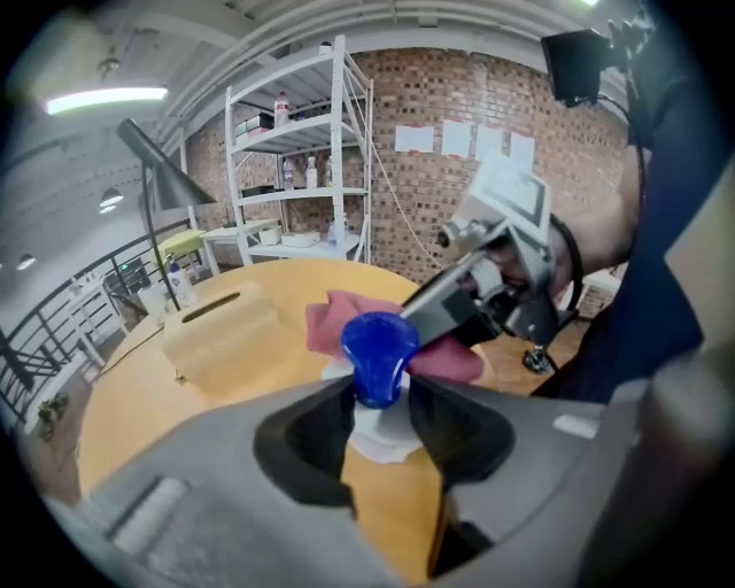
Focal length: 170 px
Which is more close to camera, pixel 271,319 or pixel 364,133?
Pixel 271,319.
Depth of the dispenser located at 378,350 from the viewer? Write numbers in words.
Four inches.
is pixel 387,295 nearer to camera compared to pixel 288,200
Yes.
